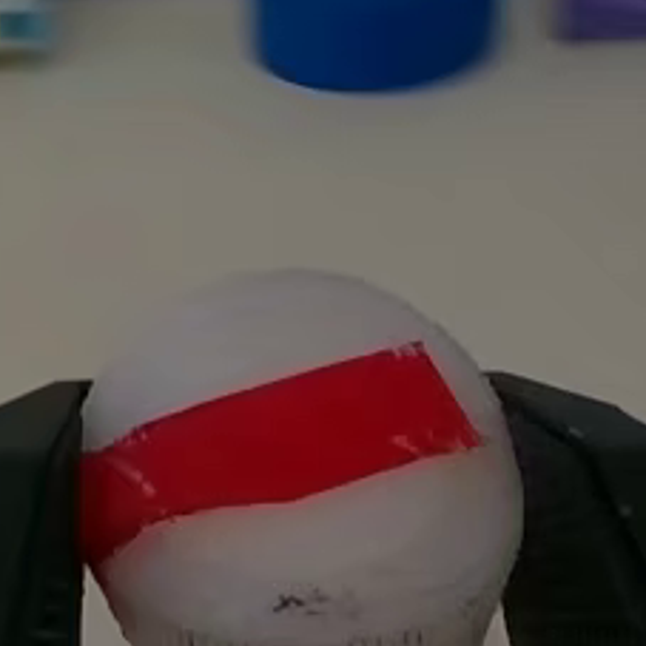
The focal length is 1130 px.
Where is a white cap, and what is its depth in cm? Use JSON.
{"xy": [300, 516], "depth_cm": 7.5}
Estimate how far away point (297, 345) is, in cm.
8.4
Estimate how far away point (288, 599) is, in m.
0.07
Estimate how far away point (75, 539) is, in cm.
8.2
